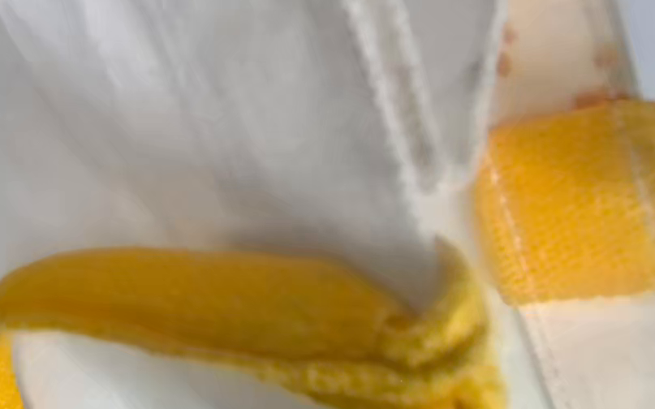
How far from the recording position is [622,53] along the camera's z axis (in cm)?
10.5

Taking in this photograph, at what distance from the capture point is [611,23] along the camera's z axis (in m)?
0.102

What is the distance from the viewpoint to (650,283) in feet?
0.383

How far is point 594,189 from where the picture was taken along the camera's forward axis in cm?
11.2

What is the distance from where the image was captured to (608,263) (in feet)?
0.381

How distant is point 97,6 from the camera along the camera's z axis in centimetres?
7.4
